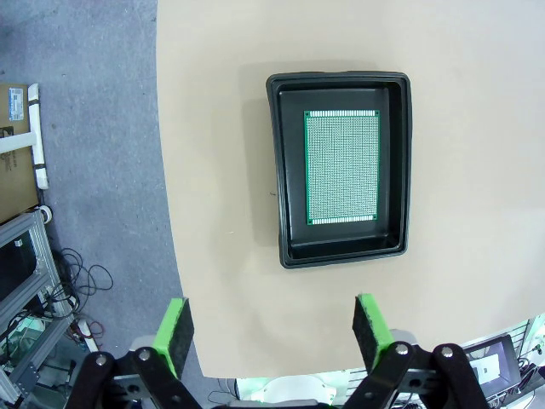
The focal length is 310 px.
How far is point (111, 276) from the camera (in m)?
1.33
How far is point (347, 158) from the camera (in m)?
0.31
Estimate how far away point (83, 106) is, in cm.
107.8
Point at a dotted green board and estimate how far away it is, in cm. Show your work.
Pixel: (341, 138)
Opposite edges: (341, 110), (344, 221)
Apparent size = sqrt((344 - 341)**2 + (221 - 110)**2) = 111 px
Actual size ~ 11.9 cm
Depth = focal length * actual size / apparent size = 310 * 11.9 / 111 = 33.2 cm
